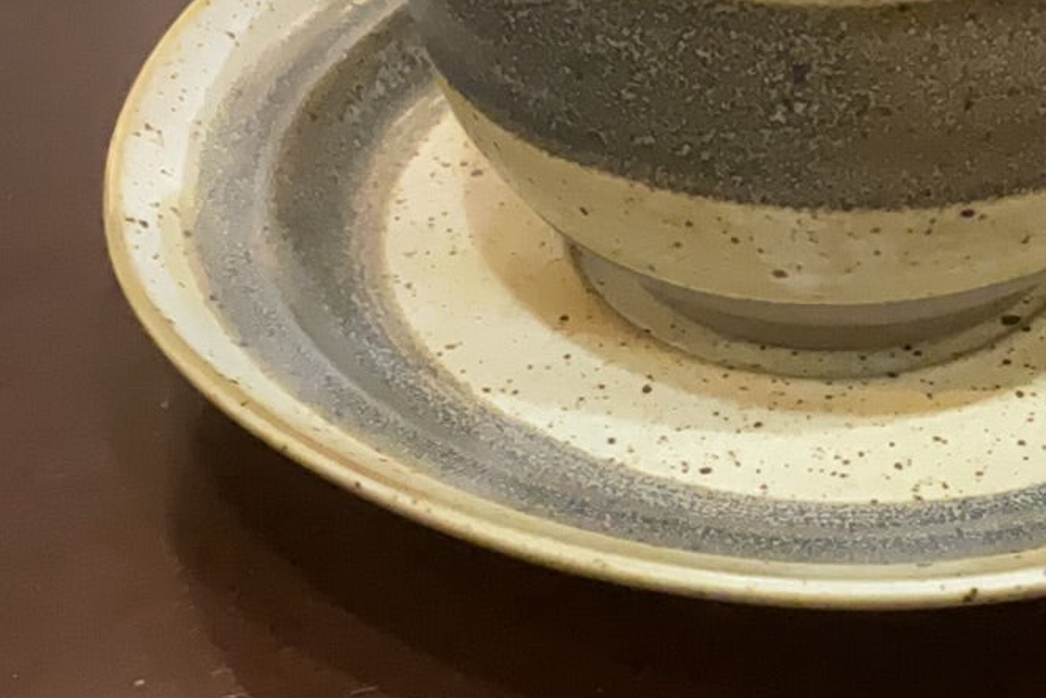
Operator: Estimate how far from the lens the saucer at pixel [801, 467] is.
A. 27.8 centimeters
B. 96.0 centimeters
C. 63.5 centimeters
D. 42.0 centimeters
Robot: A.
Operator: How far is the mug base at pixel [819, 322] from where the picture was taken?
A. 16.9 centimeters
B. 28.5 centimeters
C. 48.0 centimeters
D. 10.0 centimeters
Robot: B.
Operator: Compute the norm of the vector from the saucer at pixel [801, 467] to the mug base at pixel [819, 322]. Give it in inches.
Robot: 0.6 inches
